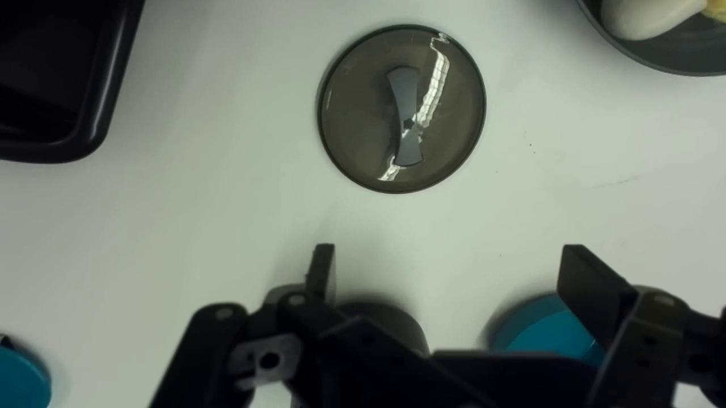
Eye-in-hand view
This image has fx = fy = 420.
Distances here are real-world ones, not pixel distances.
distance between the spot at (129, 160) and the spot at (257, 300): 5.6 inches
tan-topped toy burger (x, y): can't see any tan-topped toy burger
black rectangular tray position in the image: (50, 62)
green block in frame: no
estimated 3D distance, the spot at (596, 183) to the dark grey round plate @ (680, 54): 4.2 inches
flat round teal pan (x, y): (544, 328)
